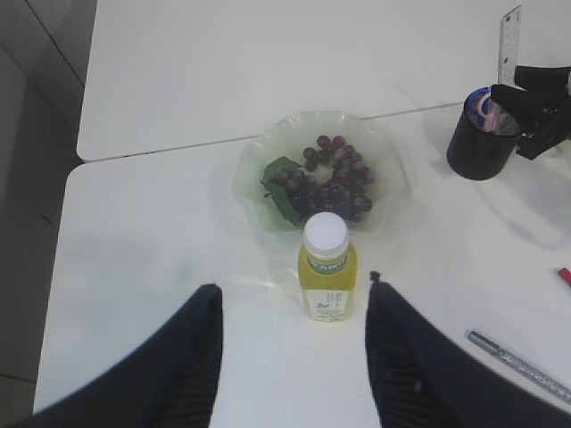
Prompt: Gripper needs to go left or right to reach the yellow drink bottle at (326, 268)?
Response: Right

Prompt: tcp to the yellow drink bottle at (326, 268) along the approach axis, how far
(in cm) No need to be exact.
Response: 26 centimeters

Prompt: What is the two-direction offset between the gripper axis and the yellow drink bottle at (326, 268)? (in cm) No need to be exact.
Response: 3 centimeters to the right; 14 centimeters down

